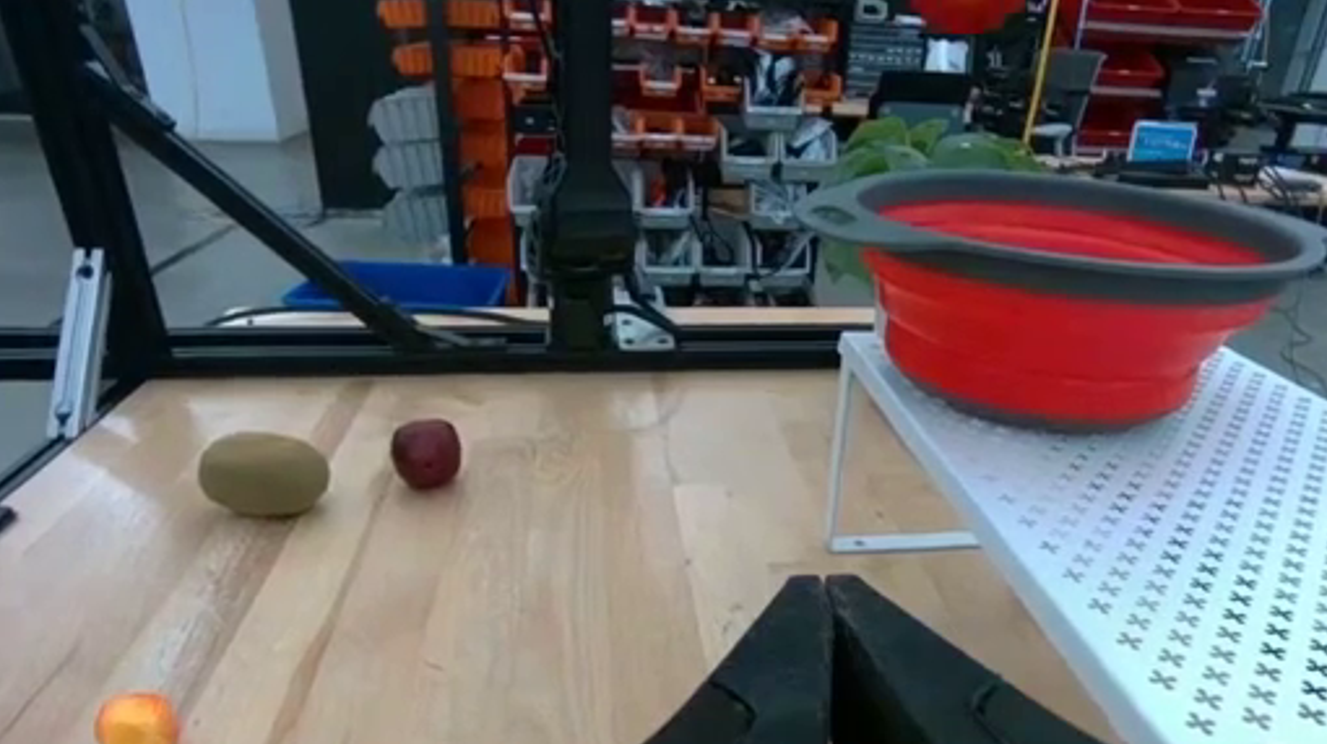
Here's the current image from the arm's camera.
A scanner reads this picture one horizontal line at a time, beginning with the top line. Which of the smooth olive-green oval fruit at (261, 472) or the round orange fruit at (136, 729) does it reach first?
the smooth olive-green oval fruit
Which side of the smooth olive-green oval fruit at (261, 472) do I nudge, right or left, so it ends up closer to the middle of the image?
left
